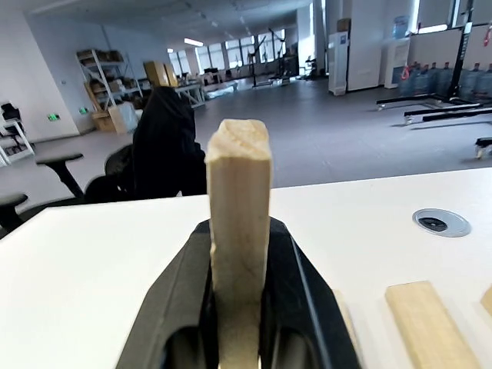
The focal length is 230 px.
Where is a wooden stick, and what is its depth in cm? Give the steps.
Location: (436, 345)
Edge pixels: (406, 344), (450, 317)
Apparent span = sqrt((450 - 406)^2 + (344 - 317)^2) = 52 px
Physical span ≈ 3.9 cm
Distance = focal length * physical span / apparent span = 230 * 3.9 / 52 = 17.2 cm
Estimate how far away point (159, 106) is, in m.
0.977
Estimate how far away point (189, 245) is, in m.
0.067
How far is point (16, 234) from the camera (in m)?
0.450
